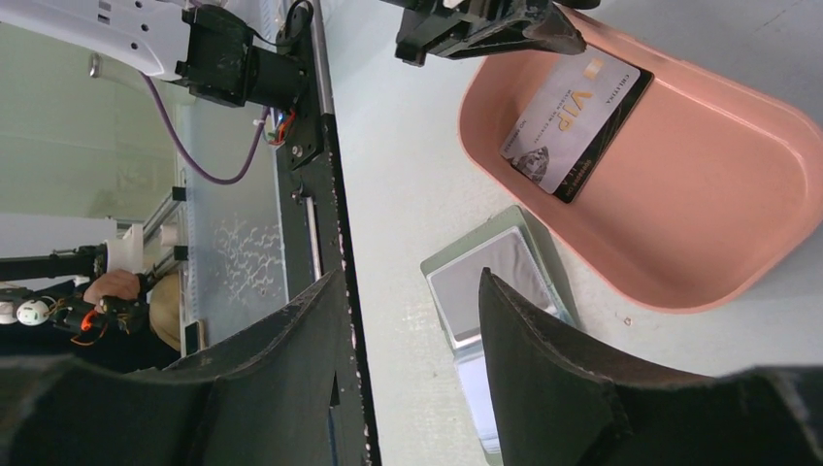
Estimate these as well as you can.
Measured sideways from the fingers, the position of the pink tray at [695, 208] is 6 inches right.
